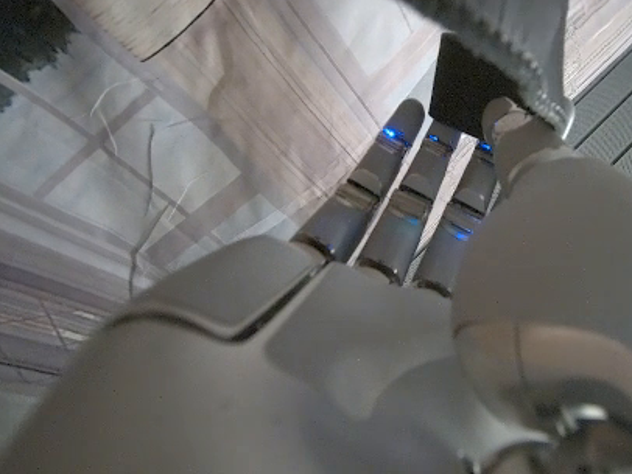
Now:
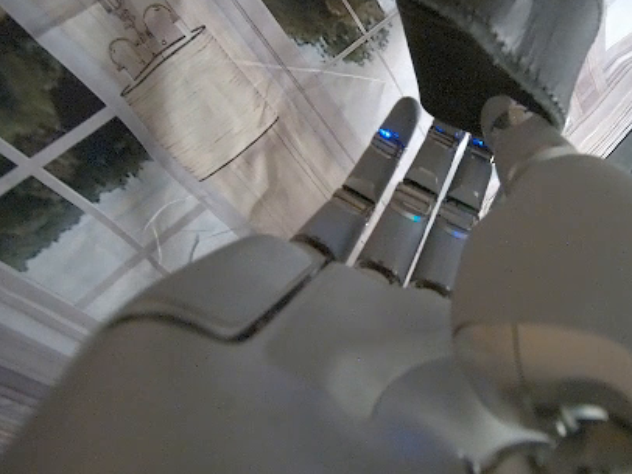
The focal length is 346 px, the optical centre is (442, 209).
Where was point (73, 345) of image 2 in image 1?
[42, 234]
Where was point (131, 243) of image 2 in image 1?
[79, 130]
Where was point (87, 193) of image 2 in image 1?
[14, 70]
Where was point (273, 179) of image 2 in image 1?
[228, 63]
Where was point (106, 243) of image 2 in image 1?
[50, 129]
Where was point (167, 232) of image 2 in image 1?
[117, 119]
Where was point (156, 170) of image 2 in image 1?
[87, 45]
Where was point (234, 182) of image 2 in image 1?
[183, 65]
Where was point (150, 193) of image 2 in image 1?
[86, 73]
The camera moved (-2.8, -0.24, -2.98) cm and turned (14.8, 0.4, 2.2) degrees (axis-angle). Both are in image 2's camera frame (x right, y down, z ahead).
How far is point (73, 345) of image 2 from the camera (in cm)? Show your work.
In image 1: (42, 234)
Lens distortion: small, but non-square pixels can throw off triangulation
Estimated depth ~ 39.3 cm
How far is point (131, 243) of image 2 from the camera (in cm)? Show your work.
In image 1: (79, 130)
Lens distortion: small
With the camera's turn undone = (79, 130) rotated by (-14.8, -0.4, -2.2) degrees = (80, 234)
Disparity in x = 80 - 131 = -51 px
Pixels from centre = 80 - 442 = -362 px
Depth = (focal length * move right - pixels from centre * move ahead) / disparity = (346 * (-2.8) - (-362) * (-2.98)) / (-51) = (-968.8 - 1078.76) / (-51) = -2047.56 / (-51) = 40.1 cm
